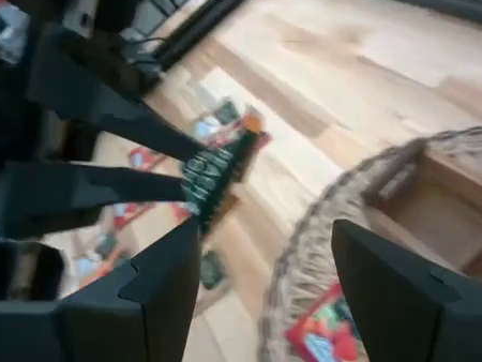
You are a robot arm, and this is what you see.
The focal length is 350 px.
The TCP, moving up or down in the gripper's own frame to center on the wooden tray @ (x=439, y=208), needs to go 8 centimetres down.
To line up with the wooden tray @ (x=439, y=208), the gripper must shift right.
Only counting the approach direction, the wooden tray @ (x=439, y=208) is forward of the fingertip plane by 18 centimetres.
